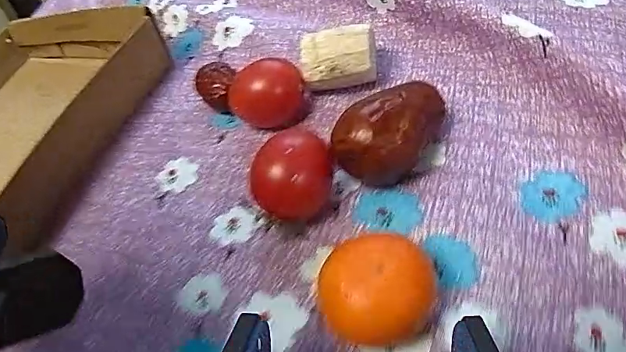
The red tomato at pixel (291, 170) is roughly 0.028 m across.
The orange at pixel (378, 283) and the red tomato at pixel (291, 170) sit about 0.051 m from each other.
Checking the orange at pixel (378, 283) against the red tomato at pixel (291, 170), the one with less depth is the orange.
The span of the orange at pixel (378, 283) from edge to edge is 0.033 m.
